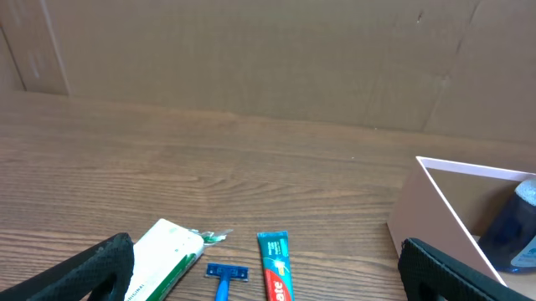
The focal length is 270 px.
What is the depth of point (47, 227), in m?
0.294
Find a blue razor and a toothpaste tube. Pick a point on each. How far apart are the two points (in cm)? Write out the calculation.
Blue razor: pixel (226, 272), depth ≈ 26.0 cm
Toothpaste tube: pixel (272, 241), depth ≈ 29.9 cm
Gap across the image ≈ 4.8 cm
Depth gap = 29.9 - 26.0 = 3.9 cm
Total distance = sqrt(gap across the image^2 + depth gap^2) = sqrt(4.8^2 + 3.9^2) = 6.2 cm
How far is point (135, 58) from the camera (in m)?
0.551
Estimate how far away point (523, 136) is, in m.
0.639
